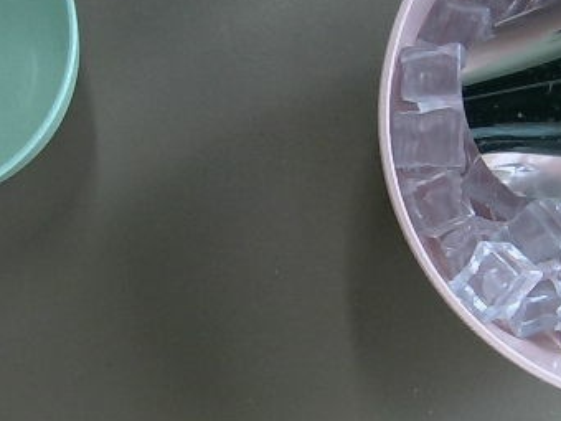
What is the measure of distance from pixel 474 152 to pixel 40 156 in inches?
7.72

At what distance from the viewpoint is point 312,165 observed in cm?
35.4

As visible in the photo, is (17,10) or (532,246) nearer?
(532,246)

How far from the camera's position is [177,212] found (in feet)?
1.153

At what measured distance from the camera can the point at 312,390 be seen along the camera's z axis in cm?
34.3

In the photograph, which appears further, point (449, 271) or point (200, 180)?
point (200, 180)

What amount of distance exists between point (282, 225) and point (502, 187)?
0.345ft

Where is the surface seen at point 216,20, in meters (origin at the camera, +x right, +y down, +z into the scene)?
(-0.030, -0.089, 0.361)

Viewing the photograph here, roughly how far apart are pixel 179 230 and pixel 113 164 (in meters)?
0.043

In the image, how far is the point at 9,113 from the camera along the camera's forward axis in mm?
348

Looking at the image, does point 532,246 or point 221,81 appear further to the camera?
point 221,81

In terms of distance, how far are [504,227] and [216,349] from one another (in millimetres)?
138

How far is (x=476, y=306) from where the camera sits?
27.8cm

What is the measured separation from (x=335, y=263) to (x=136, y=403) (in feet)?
0.365

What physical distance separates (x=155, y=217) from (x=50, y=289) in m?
0.059

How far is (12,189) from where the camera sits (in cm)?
35.2

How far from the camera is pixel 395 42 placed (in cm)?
26.0

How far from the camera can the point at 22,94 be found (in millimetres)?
348

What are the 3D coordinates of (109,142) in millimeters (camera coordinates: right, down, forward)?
(-79, -31, 355)

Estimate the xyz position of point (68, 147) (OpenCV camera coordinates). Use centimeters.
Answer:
(-9.8, -2.9, 35.4)

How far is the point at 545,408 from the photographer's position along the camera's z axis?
0.343 meters
